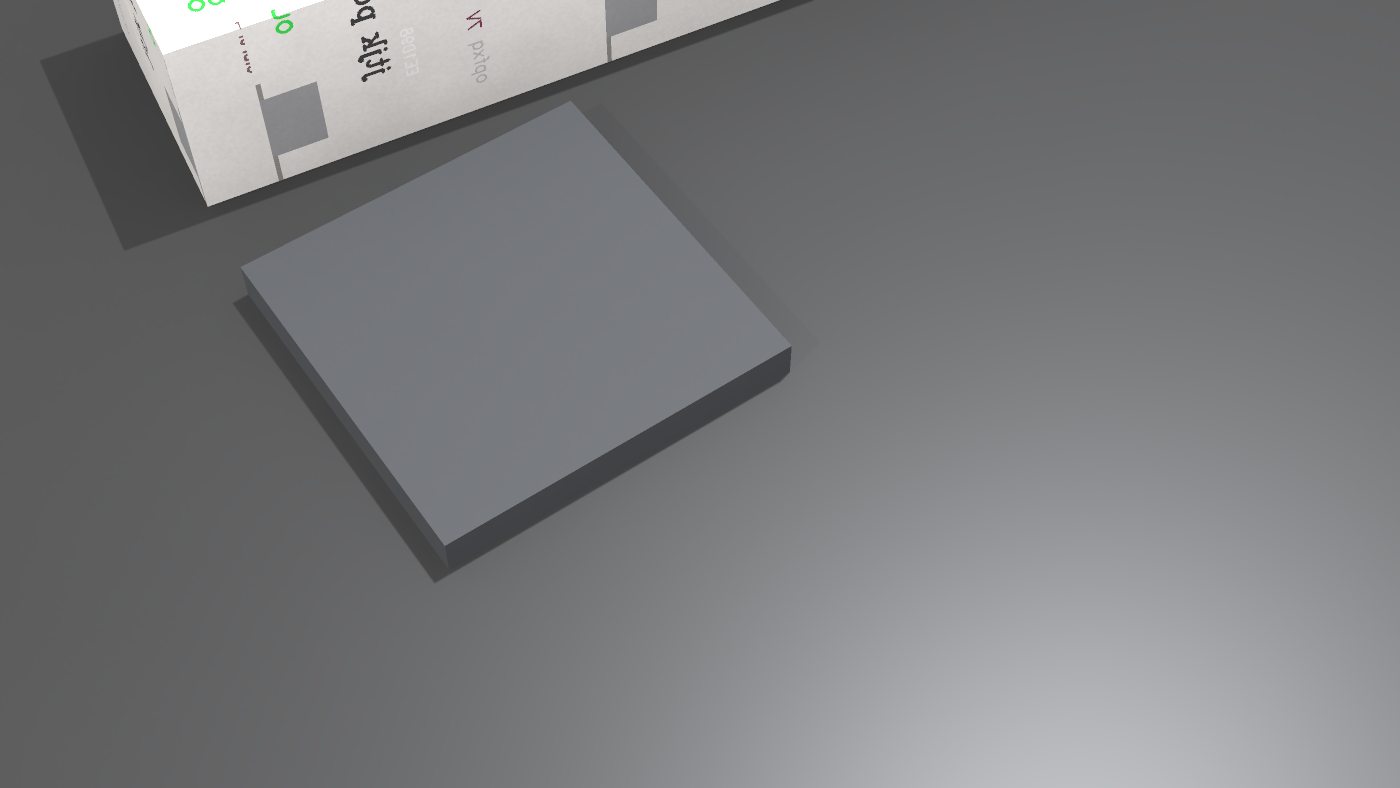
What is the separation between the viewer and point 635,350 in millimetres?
328

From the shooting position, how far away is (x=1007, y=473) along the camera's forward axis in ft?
1.063

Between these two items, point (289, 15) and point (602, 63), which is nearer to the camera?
point (289, 15)

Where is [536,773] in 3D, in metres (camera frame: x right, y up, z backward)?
(-0.024, -0.055, -0.294)

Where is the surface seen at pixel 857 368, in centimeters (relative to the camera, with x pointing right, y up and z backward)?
(2.6, 0.4, -33.6)

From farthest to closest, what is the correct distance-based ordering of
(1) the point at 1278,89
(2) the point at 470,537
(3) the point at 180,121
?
(1) the point at 1278,89 > (3) the point at 180,121 > (2) the point at 470,537

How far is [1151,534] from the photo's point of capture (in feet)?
1.043

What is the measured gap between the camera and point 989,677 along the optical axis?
0.304 metres

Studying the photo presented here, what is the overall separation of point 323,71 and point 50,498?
0.083m

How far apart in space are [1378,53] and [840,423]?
0.432 feet

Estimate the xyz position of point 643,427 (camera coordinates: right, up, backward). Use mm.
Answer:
(-9, -5, -320)

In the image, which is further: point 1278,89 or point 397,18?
point 1278,89

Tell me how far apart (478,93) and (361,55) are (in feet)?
0.089

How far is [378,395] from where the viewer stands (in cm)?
32.3

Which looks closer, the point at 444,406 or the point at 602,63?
the point at 444,406

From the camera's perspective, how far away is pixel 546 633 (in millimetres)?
307

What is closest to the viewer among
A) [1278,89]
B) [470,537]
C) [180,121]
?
[470,537]

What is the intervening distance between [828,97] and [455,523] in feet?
0.369

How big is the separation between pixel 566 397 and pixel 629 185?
0.147 ft

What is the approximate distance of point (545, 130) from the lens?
355 mm

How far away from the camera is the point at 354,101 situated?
0.350m

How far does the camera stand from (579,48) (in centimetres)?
36.7

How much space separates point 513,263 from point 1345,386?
138mm
